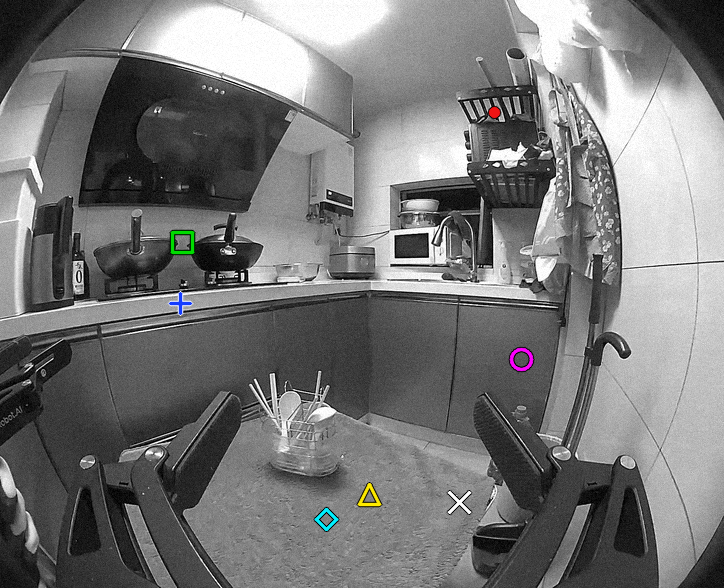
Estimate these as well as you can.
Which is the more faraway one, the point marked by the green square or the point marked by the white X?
The point marked by the green square
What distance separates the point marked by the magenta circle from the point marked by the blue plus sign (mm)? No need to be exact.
1249 millimetres
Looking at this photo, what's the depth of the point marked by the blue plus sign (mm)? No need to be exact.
632 millimetres
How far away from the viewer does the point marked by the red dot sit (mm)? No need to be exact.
999 millimetres
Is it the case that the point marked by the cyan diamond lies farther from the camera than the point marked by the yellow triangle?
No
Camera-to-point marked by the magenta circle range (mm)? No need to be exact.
1022 millimetres
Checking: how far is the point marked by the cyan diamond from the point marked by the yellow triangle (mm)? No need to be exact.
100 millimetres
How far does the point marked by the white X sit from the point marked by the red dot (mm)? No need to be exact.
1569 millimetres
